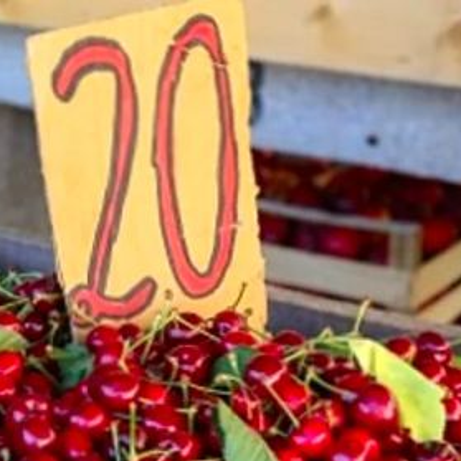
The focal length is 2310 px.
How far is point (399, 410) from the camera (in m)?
1.241
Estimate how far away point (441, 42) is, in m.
1.679
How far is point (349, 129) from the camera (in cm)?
176.7
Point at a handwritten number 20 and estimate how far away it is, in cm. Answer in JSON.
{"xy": [162, 164], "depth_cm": 132.1}
